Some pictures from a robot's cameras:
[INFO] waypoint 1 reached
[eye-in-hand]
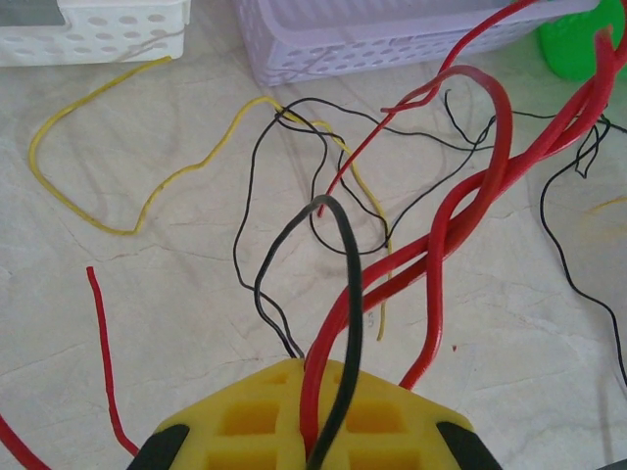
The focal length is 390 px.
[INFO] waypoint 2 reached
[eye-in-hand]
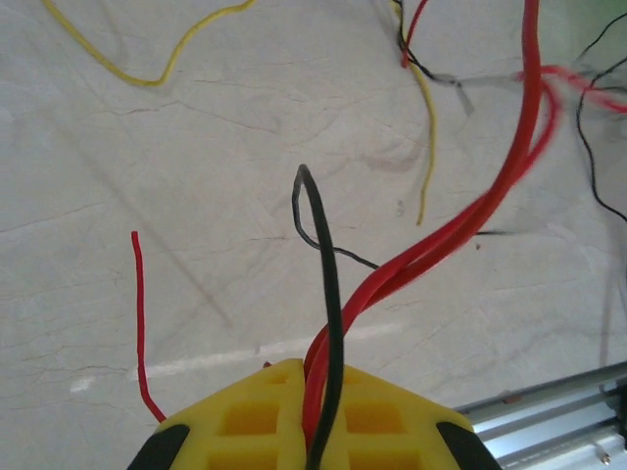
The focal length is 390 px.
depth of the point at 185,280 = 0.23 metres
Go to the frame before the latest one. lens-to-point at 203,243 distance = 0.26 metres
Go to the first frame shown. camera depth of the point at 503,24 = 0.25 metres
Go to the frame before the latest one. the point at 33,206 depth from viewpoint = 0.23 metres
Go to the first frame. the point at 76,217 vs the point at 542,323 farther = The point at 542,323
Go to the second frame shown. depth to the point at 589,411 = 0.37 metres
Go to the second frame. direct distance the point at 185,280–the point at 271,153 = 0.09 metres
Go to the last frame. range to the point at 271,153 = 0.24 metres
